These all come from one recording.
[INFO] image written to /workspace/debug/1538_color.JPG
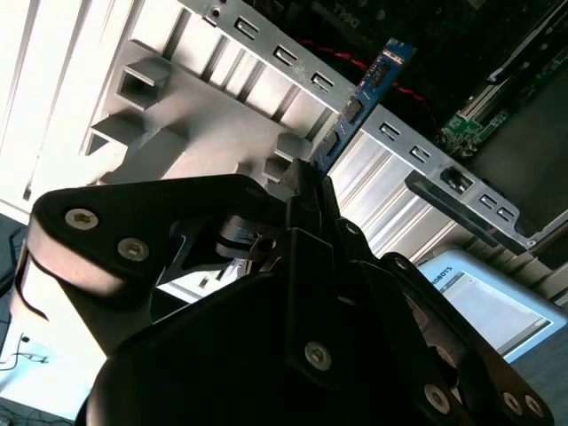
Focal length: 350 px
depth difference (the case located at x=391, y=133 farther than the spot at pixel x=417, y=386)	11.6 centimeters
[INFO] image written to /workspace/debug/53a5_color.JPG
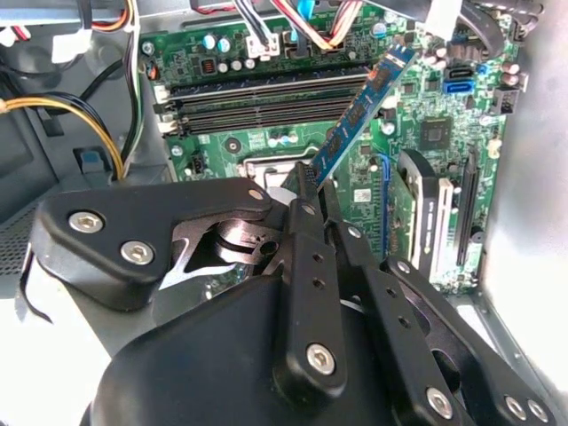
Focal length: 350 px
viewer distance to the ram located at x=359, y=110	15.7 centimeters
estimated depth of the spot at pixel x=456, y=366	9.6 centimeters
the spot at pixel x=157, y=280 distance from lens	7.1 centimeters
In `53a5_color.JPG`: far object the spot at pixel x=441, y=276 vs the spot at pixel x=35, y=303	The spot at pixel x=441, y=276
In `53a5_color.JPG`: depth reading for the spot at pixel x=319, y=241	10.5 centimeters
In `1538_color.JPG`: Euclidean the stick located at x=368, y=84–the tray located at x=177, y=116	25.1 centimeters
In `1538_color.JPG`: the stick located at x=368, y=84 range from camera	14.8 centimeters
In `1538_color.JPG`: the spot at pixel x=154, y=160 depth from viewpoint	30.5 centimeters
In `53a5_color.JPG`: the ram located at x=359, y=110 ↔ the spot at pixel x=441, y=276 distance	21.9 centimeters
